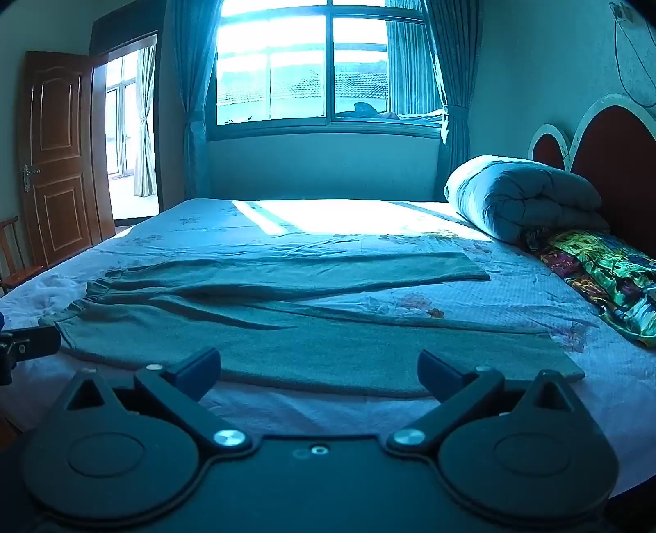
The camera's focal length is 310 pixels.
What's the distance to the spot at (280, 218) from the camera position? A rough figure will do. Say it as you would aloud. -> One hundred eight centimetres.
Need depth of the spot at (382, 295) from the camera. A rough figure will do. Say it as you would aloud. -> Fifty-three centimetres.
which one closer to camera, the spot at (64, 220) or the spot at (402, 240)? -> The spot at (402, 240).
Which is closer: the spot at (559, 184), the spot at (516, 301)? -> The spot at (516, 301).
